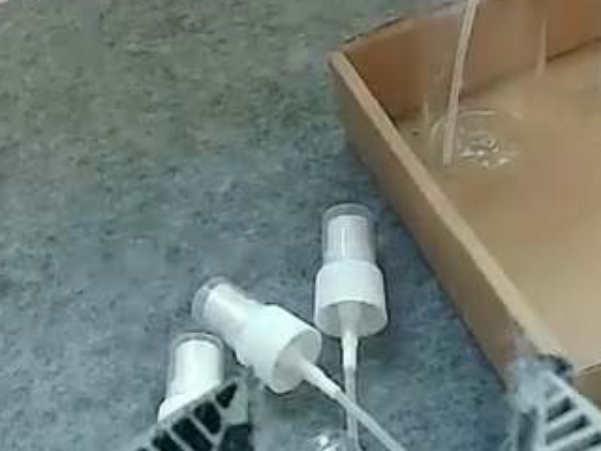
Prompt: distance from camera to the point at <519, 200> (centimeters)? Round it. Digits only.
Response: 30

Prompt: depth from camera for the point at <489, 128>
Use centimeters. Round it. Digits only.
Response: 31

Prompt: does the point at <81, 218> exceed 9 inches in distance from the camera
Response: Yes.

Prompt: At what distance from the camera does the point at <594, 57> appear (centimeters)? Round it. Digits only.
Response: 34

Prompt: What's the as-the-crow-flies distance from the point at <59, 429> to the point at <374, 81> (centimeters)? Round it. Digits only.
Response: 17

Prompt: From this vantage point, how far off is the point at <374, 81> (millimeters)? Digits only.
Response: 318

